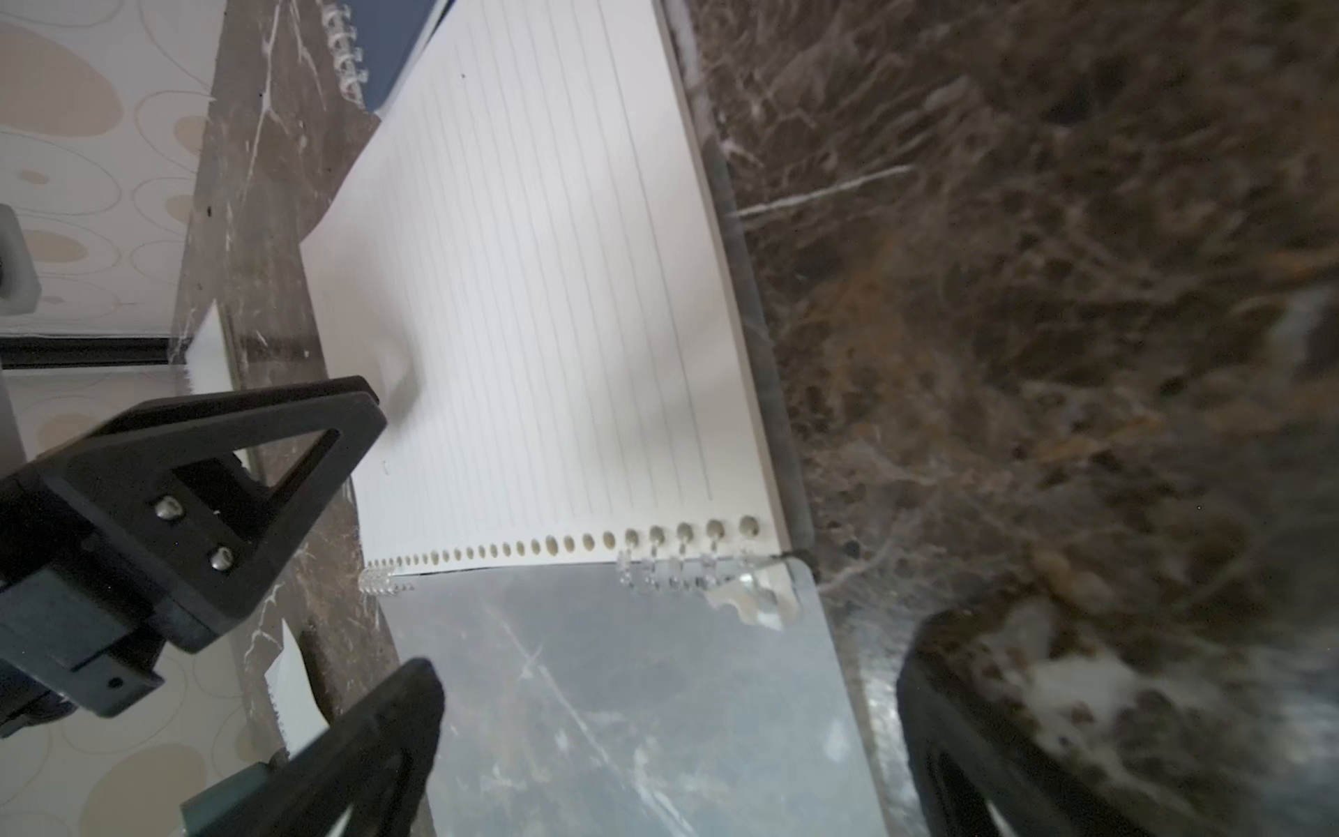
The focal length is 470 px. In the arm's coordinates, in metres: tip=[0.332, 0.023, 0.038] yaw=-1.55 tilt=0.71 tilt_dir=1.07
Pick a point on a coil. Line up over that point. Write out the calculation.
Coil: at (675, 566)
Spot straight below the gripper: (743, 613)
Error right in the image ≈ -0.022 m
Error up in the image ≈ 0.005 m
Image right, in the arm's axes = (cos(yaw), sin(yaw)) = (cos(-1.55), sin(-1.55)) = (0.021, -1.000)
Image up, in the arm's axes = (-sin(yaw), cos(yaw)) = (1.000, 0.021)
Move = error right · image right + error up · image up = -0.022 · (0.021, -1.000) + 0.005 · (1.000, 0.021) = (0.005, 0.022) m
Goal = tip + move = (0.332, 0.023) + (0.005, 0.022) = (0.337, 0.045) m
Distance to move = √(0.005² + 0.022²) = 0.023 m
Lined up already (within 0.02 m)? 0.023 ≥ 0.02, so no
